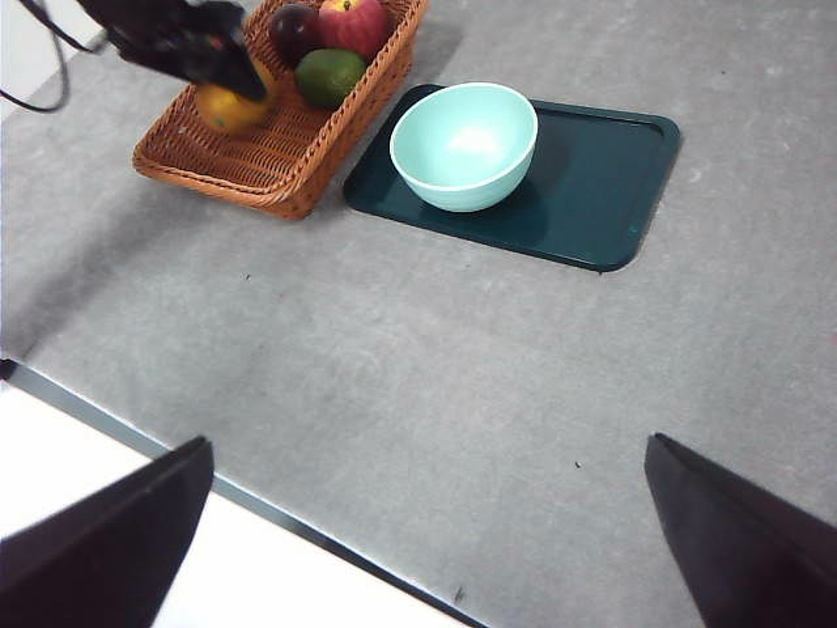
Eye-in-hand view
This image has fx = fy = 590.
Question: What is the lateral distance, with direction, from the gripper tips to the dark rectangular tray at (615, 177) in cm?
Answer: right 15.4 cm

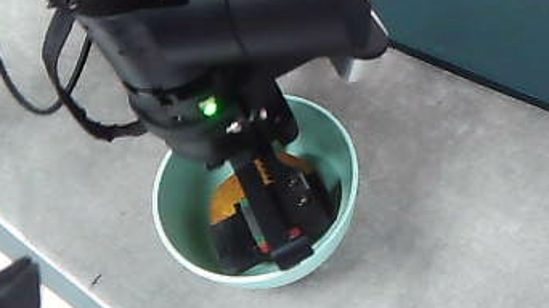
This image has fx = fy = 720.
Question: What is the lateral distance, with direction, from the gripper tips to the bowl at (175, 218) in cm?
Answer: left 7.7 cm

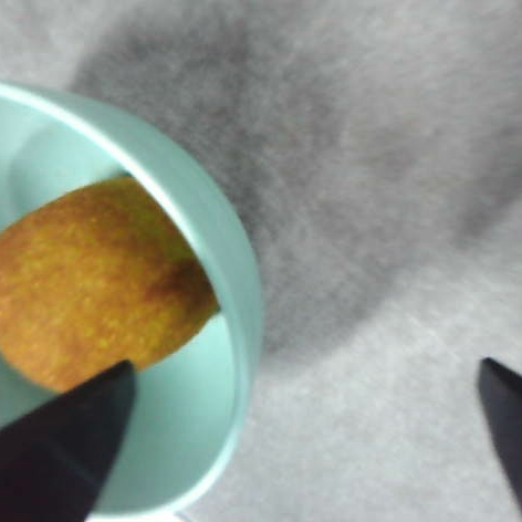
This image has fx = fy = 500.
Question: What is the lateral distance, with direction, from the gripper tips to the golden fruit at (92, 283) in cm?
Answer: left 5.4 cm

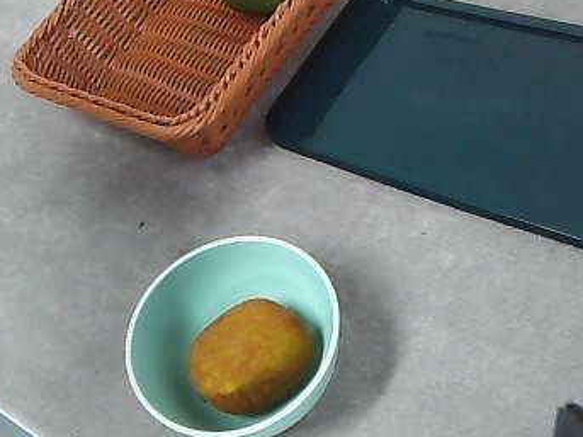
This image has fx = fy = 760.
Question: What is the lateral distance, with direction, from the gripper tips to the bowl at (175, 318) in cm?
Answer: left 5.7 cm

